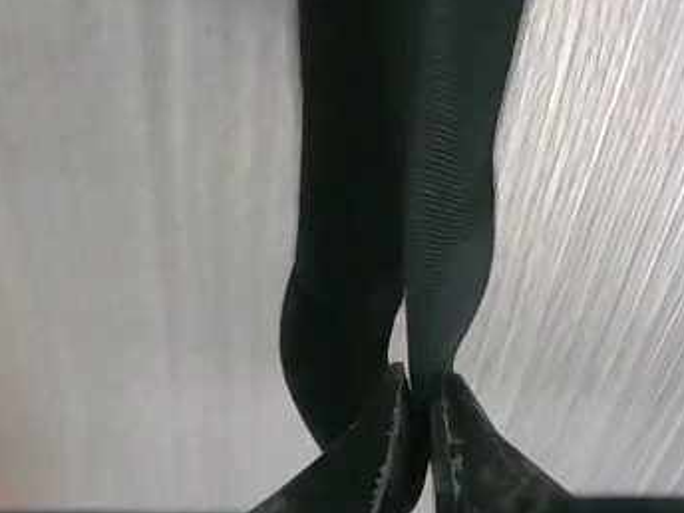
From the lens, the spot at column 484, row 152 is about 22.0 cm away.
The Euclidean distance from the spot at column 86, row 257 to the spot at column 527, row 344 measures 14.9 cm.
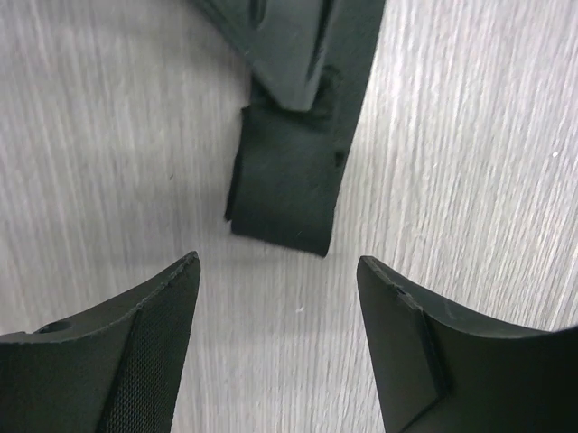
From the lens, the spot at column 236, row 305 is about 17.8 cm away.
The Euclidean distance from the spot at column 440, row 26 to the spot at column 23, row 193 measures 19.0 cm.
